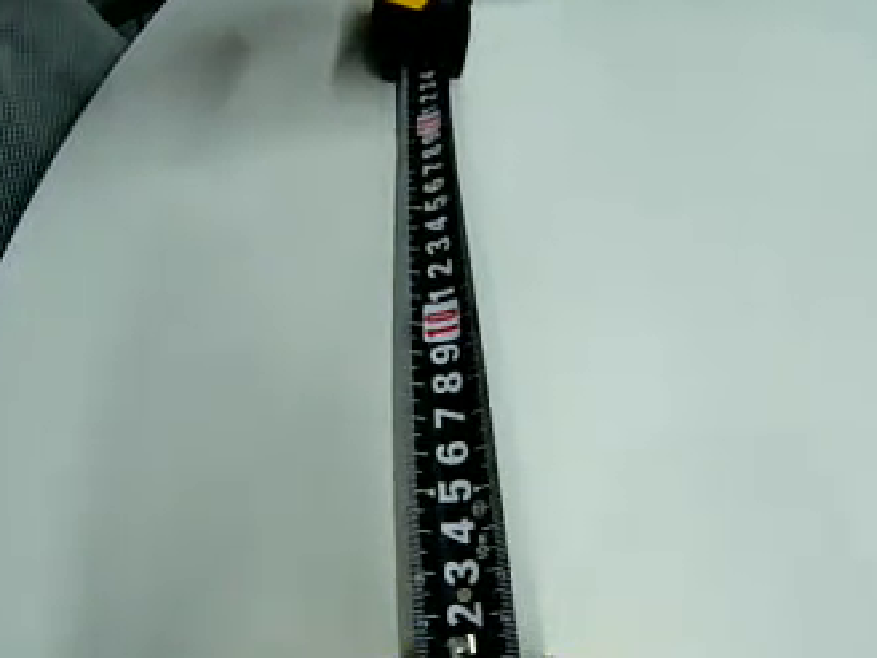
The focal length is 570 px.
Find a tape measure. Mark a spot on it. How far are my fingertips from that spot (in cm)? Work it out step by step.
Where the fingertips would meet: pixel (493, 641), depth ≈ 12.5 cm
Tape measure: pixel (463, 648), depth ≈ 11.3 cm
Forward = object depth - fingertip depth = 11.3 - 12.5 = -1.2 cm
Right of the fingertips ≈ -0.7 cm
Down from the fingertips ≈ -0.4 cm
Straight-line distance = √(forward² + right² + down²) = √((-1.2)² + (-0.7)² + (-0.4)²) = 1.4 cm
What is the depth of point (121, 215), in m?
0.198
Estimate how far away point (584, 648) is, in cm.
13.1
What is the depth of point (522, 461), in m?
0.154
